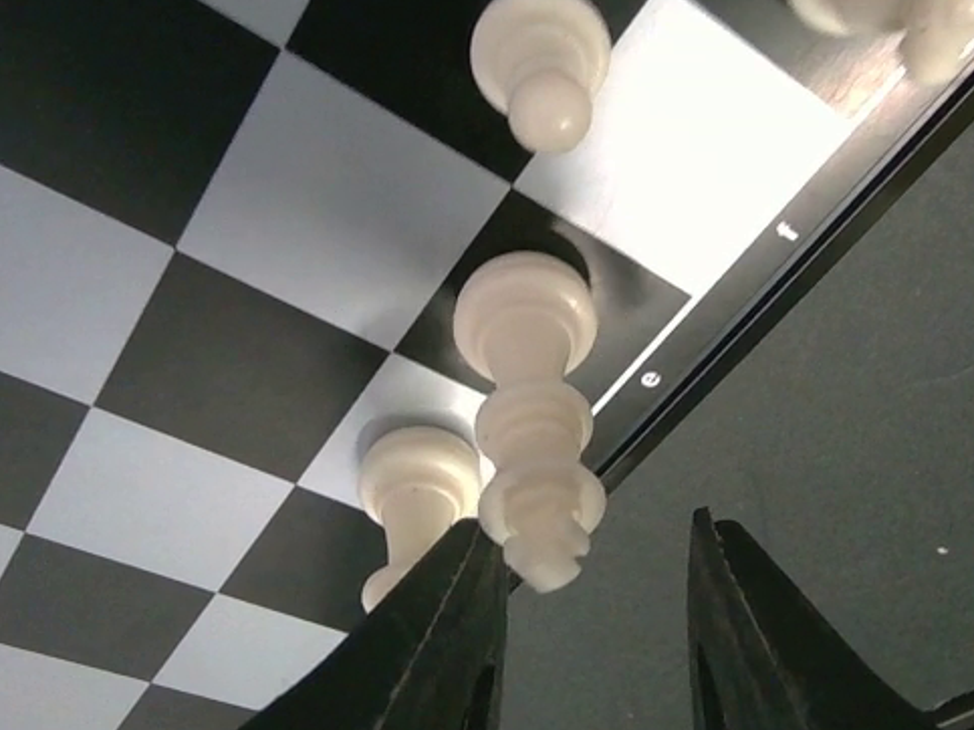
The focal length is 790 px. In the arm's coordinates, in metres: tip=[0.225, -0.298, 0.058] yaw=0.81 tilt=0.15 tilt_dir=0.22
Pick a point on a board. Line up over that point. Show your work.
Board: pixel (69, 301)
Where the gripper would land: (577, 395)
Error right in the image ≈ -0.068 m
Error up in the image ≈ 0.022 m
Image right, in the arm's axes = (cos(yaw), sin(yaw)) = (cos(0.81), sin(0.81)) = (0.689, 0.724)
Image up, in the arm's axes = (-sin(yaw), cos(yaw)) = (-0.724, 0.689)
Move = error right × image right + error up × image up = -0.068 × (0.689, 0.724) + 0.022 × (-0.724, 0.689) = (-0.063, -0.034) m
Goal = tip + move = (0.225, -0.298) + (-0.063, -0.034) = (0.162, -0.332) m
Distance to move = √((-0.063)² + (-0.034)²) = 0.072 m
Already lined up (within 0.02 m)? 0.072 ≥ 0.02, so no
